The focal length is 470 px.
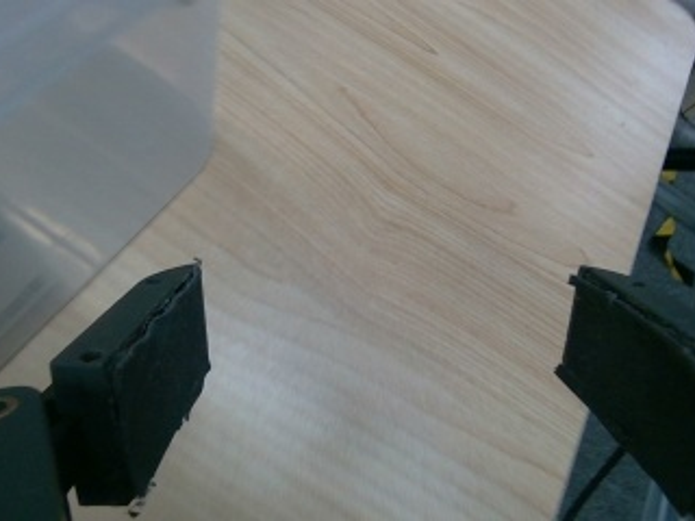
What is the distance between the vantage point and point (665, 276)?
1049 mm

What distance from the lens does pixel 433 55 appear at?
24.7 cm

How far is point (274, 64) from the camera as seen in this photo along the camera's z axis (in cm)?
21.8

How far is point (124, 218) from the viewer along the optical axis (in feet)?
0.552

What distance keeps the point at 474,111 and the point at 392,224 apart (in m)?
0.084

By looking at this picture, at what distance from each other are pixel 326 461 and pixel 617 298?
111 mm

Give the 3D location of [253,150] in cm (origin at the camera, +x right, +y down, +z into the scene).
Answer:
(-4.0, -4.6, 19.7)

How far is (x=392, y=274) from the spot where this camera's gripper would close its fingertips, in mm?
79

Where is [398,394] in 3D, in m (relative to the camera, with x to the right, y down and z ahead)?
(0.019, 0.049, 0.173)

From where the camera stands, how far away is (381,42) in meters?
0.241

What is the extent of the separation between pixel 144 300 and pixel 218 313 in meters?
0.087

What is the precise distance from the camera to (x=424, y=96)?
234 millimetres

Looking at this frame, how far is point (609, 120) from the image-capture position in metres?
0.264

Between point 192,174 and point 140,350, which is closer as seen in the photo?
point 140,350

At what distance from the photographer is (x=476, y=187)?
0.721ft

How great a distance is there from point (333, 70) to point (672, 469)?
20.5 centimetres

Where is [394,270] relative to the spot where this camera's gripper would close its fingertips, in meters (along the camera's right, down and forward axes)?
(0.011, -0.002, 0.080)

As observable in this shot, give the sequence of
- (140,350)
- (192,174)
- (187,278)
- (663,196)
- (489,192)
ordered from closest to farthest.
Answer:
(140,350) → (187,278) → (192,174) → (489,192) → (663,196)

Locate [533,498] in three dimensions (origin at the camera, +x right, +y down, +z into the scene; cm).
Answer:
(6.7, 8.6, 17.1)

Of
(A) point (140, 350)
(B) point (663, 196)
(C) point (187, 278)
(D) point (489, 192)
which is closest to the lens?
(A) point (140, 350)

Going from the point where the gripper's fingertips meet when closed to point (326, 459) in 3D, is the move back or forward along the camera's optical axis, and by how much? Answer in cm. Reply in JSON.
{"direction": "forward", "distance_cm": 4.6}

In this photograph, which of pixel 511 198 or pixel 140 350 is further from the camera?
pixel 511 198

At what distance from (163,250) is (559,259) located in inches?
6.69

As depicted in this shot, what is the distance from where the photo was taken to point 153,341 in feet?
0.245

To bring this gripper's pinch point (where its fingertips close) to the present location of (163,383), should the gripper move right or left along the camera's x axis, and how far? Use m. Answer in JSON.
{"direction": "left", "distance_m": 0.039}

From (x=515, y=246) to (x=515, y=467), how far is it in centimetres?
9.3

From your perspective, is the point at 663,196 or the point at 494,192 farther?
the point at 663,196
